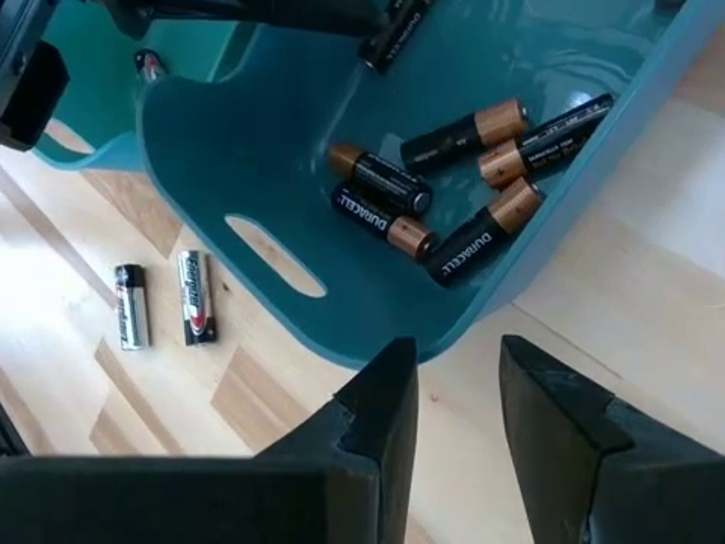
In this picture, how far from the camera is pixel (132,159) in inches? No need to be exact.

About 8 inches.

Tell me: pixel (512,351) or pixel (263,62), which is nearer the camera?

Pixel (512,351).

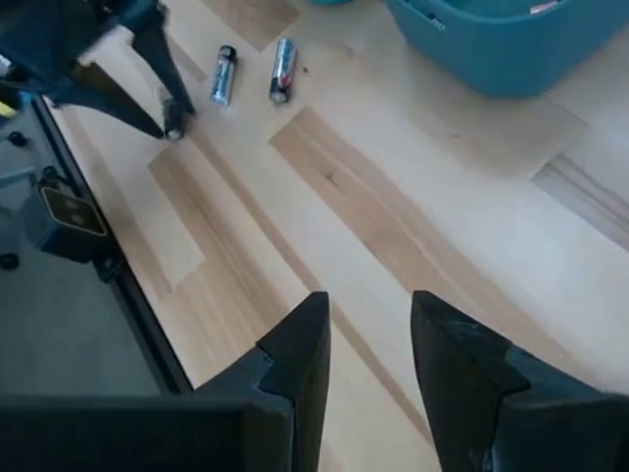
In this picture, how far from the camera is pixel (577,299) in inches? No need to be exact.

About 8 inches.

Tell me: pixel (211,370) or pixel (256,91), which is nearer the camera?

Pixel (211,370).

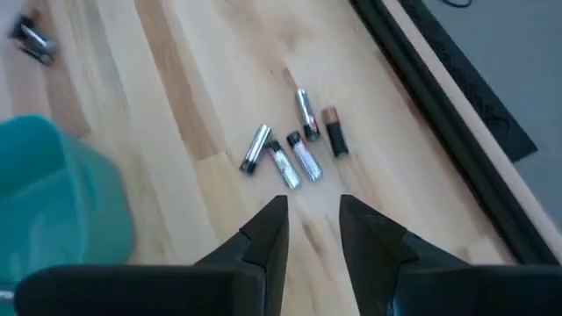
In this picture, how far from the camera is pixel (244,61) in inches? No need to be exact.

About 12 inches.

